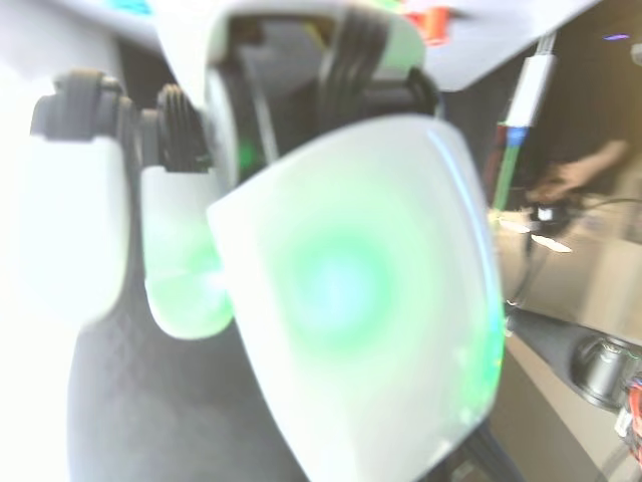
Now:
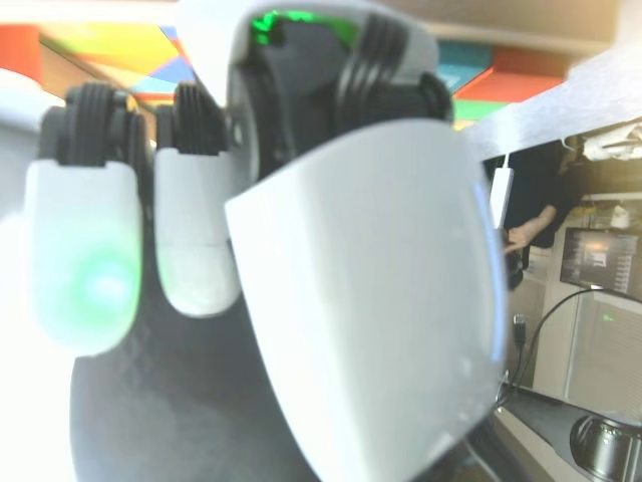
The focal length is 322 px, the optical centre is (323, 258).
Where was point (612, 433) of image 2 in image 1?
[617, 352]
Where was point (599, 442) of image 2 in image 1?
[598, 360]
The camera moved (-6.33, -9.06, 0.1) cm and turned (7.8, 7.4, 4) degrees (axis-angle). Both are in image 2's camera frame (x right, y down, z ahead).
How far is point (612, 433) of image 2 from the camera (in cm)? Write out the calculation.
Same point in image 1: (617, 352)
Lens distortion: too large to triangulate
Estimated depth ≈ 38.8 cm
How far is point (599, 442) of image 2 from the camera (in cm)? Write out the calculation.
Same point in image 1: (598, 360)
Lens distortion: too large to triangulate
Estimated depth ≈ 39.8 cm
